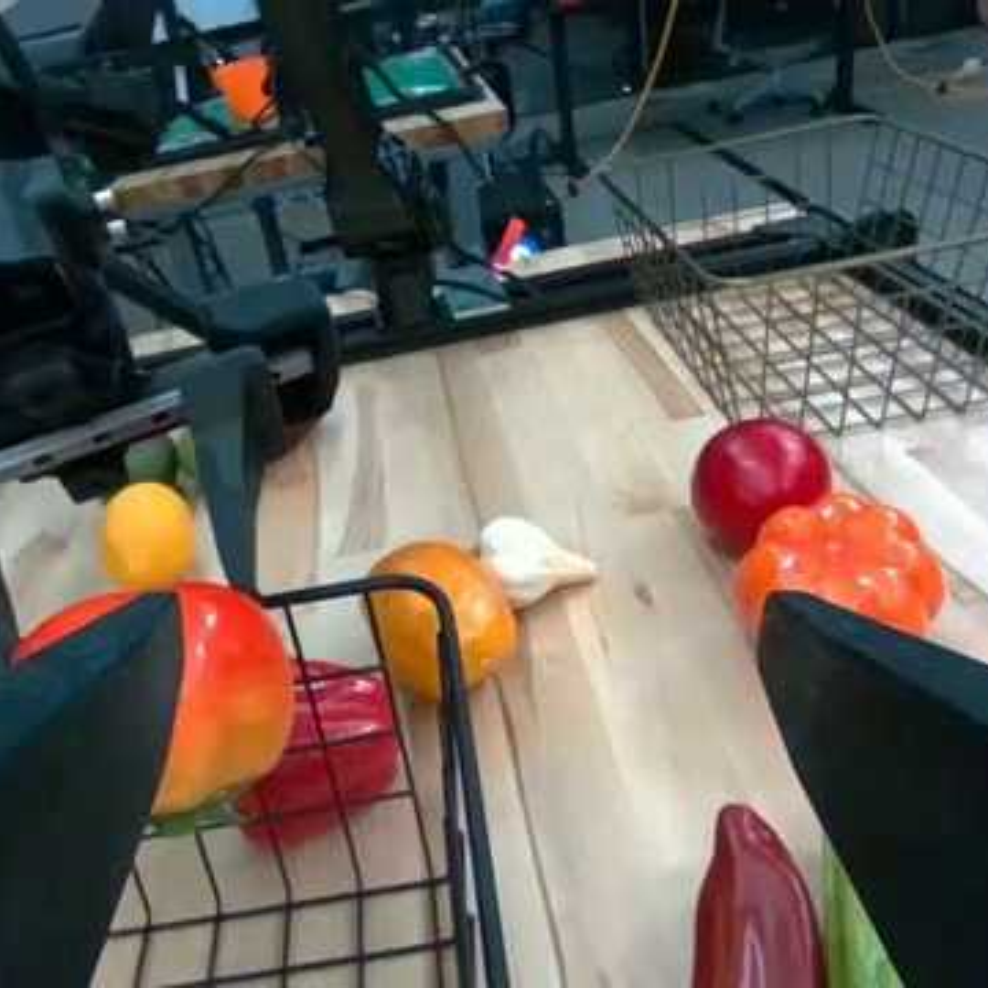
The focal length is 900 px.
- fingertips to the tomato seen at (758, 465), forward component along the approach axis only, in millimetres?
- Looks like 320 mm.
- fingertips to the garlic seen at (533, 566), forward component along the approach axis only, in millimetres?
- Looks like 306 mm.
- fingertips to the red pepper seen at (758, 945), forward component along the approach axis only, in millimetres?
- Looks like 103 mm.
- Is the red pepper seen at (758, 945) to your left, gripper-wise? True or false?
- False
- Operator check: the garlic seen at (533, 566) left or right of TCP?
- Right!
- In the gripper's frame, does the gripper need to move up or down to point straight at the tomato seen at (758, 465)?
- It's down in the gripper's frame.
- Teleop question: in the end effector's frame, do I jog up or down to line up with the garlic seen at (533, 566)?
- It's down in the gripper's frame.
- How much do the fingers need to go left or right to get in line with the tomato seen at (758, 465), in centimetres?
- That's 16.2 cm right.
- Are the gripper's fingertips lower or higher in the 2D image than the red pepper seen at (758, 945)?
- In the 2D image, the gripper's fingertips appear higher than the red pepper seen at (758, 945).
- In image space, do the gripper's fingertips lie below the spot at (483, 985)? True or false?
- False.
